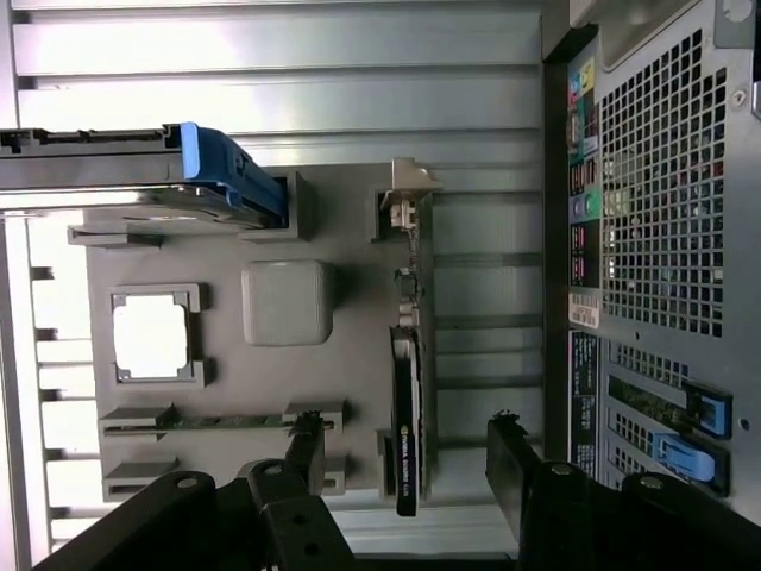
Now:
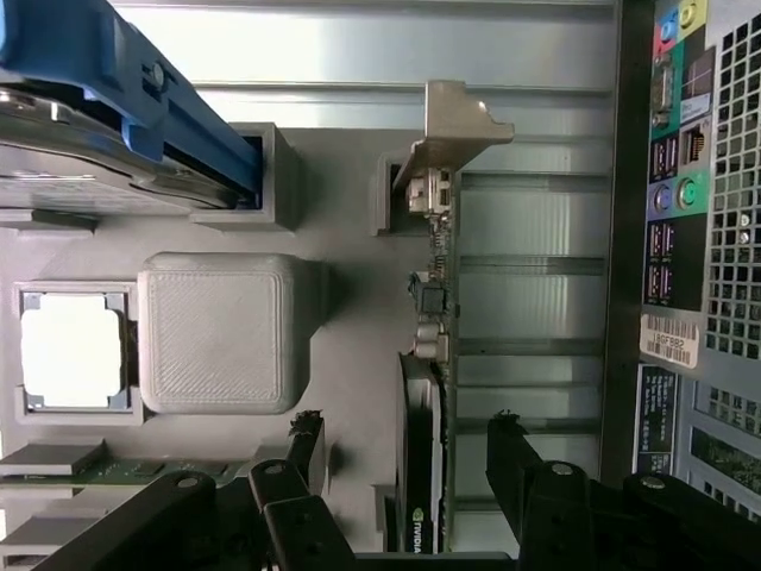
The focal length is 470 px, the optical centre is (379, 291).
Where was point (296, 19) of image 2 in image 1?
[305, 84]
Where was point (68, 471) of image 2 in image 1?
[153, 423]
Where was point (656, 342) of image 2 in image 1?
[577, 312]
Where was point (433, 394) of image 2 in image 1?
[411, 348]
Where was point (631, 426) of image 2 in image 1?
[566, 377]
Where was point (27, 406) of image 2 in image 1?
[118, 378]
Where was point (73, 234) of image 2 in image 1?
[145, 250]
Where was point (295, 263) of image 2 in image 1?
[323, 263]
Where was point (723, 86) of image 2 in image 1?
[603, 132]
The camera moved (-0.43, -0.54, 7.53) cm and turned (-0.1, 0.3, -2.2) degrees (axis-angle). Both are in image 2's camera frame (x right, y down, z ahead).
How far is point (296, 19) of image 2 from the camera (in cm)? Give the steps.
In image 1: (305, 84)
Lens distortion: small
Without the rotation = (305, 84) rotated by (0.1, -0.3, 2.2) degrees = (310, 80)
Disparity in y = 80 - 19 = 61 px
Pixels from centre = 80 - 291 = -211 px
Depth = (focal length * move down - pixels from centre * move ahead) / disparity = (470 * (-0.54) - (-211) * 7.53) / 61 = (-253.8 - (-1588.83)) / 61 = 1335.03 / 61 = 21.9 cm
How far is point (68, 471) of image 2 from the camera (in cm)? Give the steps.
In image 1: (153, 423)
Lens distortion: small
Without the rotation = (153, 423) rotated by (0.1, -0.3, 2.2) degrees = (145, 414)
Disparity in x = 145 - 68 = 77 px
Pixels from centre = 145 - 379 = -234 px
Depth = (focal length * move right - pixels from centre * move ahead) / disparity = (470 * (-0.43) - (-234) * 7.53) / 77 = (-202.1 - (-1762.02)) / 77 = 1559.92 / 77 = 20.3 cm
